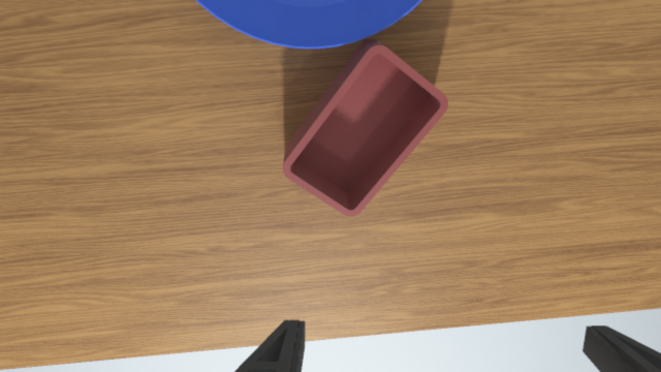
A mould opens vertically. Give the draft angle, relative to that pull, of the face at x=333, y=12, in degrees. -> 52°.
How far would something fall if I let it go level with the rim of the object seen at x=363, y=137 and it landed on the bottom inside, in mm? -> 42 mm.
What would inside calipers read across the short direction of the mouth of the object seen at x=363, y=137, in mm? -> 75 mm.
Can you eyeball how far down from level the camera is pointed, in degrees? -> 66°.
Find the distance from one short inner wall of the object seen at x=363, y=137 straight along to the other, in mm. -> 130 mm.
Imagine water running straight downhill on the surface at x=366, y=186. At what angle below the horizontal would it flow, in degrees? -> 89°.
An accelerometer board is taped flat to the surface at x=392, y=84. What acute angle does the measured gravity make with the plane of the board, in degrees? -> 90°.
